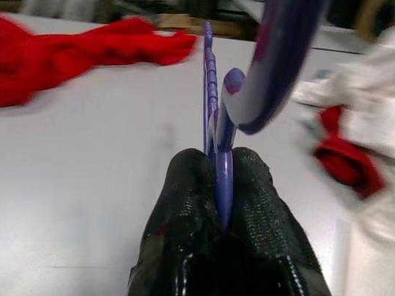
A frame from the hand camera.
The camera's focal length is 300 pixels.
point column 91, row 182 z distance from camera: 11.6 inches.
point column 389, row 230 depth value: 11.3 inches.
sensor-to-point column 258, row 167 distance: 3.1 inches.
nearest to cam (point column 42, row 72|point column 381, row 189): Point column 381, row 189.
